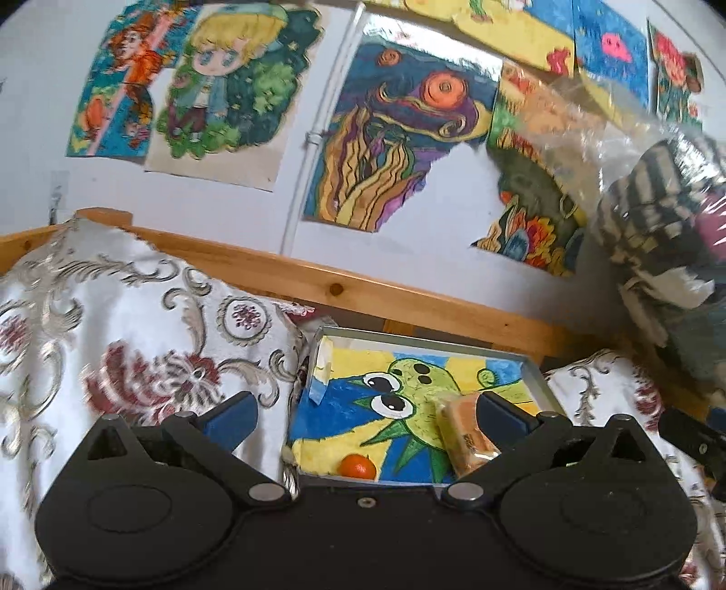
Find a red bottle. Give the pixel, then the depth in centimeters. I don't see a red bottle.
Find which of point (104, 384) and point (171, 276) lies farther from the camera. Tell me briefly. Looks like point (171, 276).
